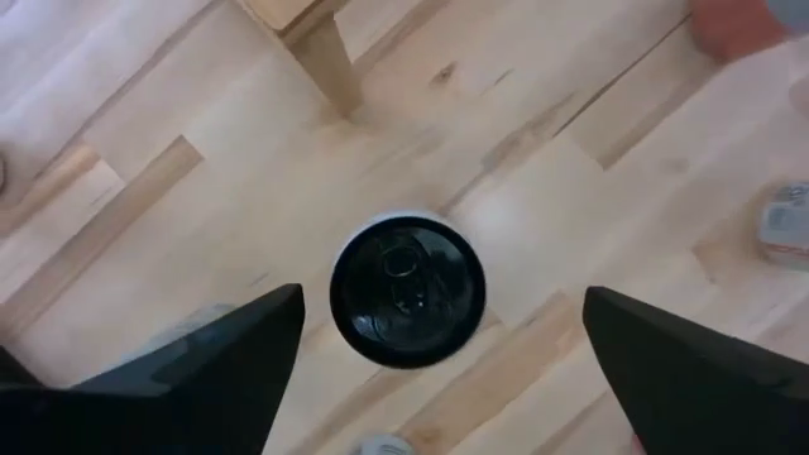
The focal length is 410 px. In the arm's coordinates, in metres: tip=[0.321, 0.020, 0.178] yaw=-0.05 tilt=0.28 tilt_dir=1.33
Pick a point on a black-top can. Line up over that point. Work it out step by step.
Black-top can: at (407, 291)
Where the gripper would land: (432, 279)
Offset right in the picture ≈ -0.009 m
Offset up in the picture ≈ -0.003 m
Picture right, in the arm's axes = (cos(yaw), sin(yaw)) = (cos(-0.05), sin(-0.05)) = (0.999, -0.050)
Picture up, in the arm's axes = (-sin(yaw), cos(yaw)) = (0.050, 0.999)
Move = offset right × picture right + offset up × picture up = -0.009 × (0.999, -0.050) + (-0.003) × (0.050, 0.999) = (-0.009, -0.003) m
Goal = tip + move = (0.321, 0.020) + (-0.009, -0.003) = (0.312, 0.017) m
Distance to move = √((-0.009)² + (-0.003)²) = 0.009 m
Lined up to begin with (within 0.02 m)? 0.009 < 0.02, so yes
